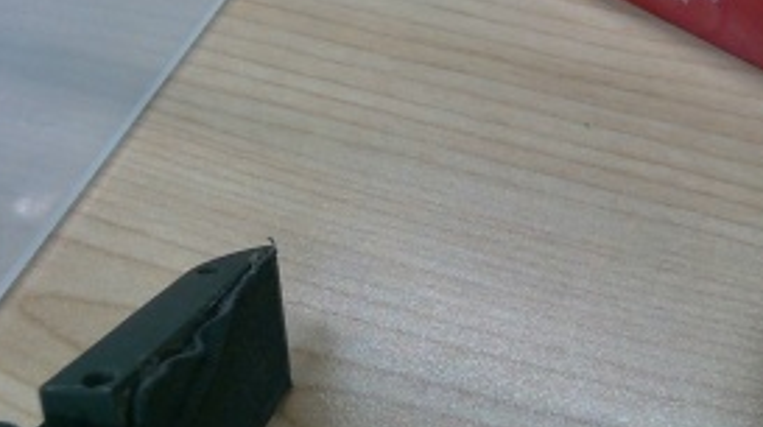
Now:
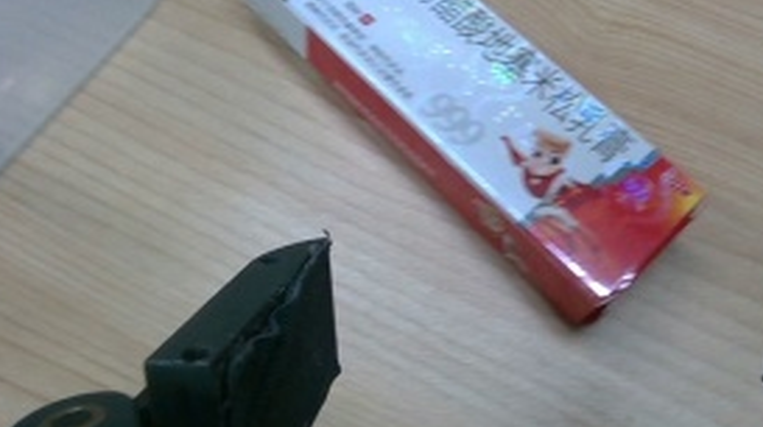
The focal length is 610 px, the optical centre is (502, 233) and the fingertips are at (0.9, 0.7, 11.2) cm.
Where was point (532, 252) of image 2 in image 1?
out of view
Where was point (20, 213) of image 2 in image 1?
[194, 133]
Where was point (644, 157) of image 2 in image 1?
out of view
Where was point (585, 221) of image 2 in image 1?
out of view
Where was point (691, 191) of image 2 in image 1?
out of view
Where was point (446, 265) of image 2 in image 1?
[746, 114]
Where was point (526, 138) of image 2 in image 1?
out of view
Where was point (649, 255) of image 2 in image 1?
out of view
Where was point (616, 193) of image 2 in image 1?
out of view
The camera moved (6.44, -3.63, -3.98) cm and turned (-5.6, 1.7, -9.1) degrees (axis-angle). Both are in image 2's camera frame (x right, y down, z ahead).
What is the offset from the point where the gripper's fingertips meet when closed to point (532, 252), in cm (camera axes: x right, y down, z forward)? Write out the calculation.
Match in image 1: out of view, so can't triangulate
Depth by eye ≈ 14.5 cm
Right of the camera = (x − centre x) × depth / focal length = (532 − 502) × 14.5 / 610 = 0.7 cm
Down from the camera = (y − centre y) × depth / focal length = (252 − 233) × 14.5 / 610 = 0.5 cm
Offset = (right, down, depth) − fingertips = (0.7, 0.5, 14.5) − (0.9, 0.7, 11.2) = (-0.2, -0.2, 3.3) cm
Between the fingers? no
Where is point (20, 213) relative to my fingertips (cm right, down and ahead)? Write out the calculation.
Match in image 1: (194, 133)
Lens distortion: small
Without the rotation = (194, 133) rotated by (5.6, -1.7, 9.1) degrees = (188, 17)
Parallax in y = 17 − 213 = -196 px
Pixels from centre = 17 − 233 = -216 px
Depth = (focal length × move down − pixels from centre × move ahead) / parallax = (610 × (-3.63) − (-216) × (-3.98)) / (-196) = (-2214.3 − 859.68) / (-196) = -3073.98 / (-196) = 15.7 cm
Right of the camera = (x − centre x) × depth / focal length = (20 − 502) × 15.7 / 610 = -12.4 cm
Down from the camera = (y − centre y) × depth / focal length = (213 − 233) × 15.7 / 610 = -0.5 cm
Offset = (right, down, depth) − fingertips = (-12.4, -0.5, 15.7) − (0.9, 0.7, 11.2) = (-13.3, -1.2, 4.5) cm
Between the fingers? no
